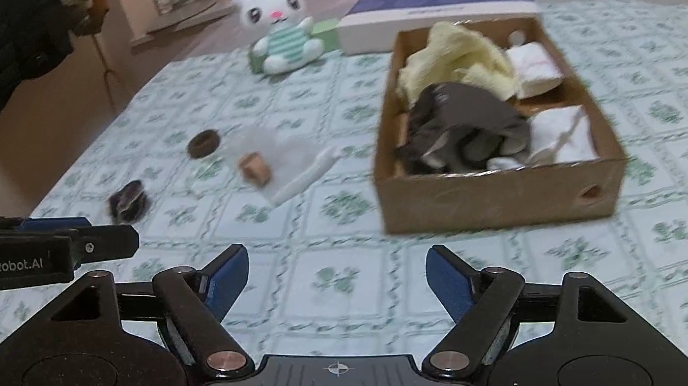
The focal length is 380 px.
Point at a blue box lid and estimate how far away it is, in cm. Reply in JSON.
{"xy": [440, 7], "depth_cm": 60.6}
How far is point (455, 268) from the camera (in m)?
0.103
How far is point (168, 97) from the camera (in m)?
0.738
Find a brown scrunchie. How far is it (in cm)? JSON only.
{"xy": [204, 145], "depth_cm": 51.1}
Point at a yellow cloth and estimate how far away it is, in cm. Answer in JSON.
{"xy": [456, 58], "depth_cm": 44.5}
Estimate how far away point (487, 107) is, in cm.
35.1
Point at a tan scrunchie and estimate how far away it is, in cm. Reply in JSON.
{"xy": [255, 167], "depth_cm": 41.9}
